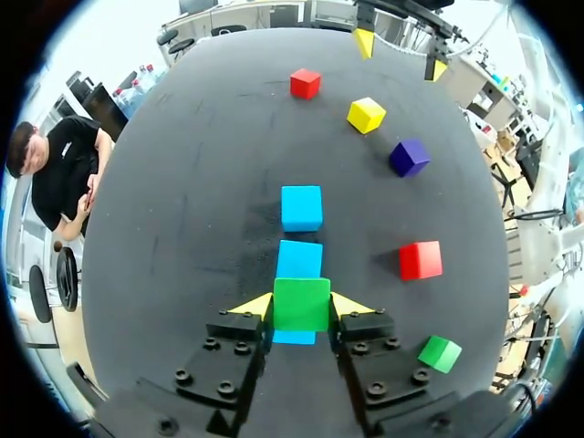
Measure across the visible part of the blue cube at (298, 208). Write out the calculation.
Real size ≈ 3.0 cm
Edge pixels: (282, 208), (322, 208)
Size in the image = 322 - 282 = 40 px
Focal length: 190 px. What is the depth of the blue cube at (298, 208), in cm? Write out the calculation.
Distance = focal length · real size / size in the image = 190 · 3.0 / 40 = 14.2 cm
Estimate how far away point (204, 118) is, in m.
0.21
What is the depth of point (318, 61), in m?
0.26
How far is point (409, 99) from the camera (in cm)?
24.0
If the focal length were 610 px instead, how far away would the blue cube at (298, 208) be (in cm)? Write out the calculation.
Distance = focal length · real size / size in the image = 610 · 3.0 / 40 = 45.8 cm
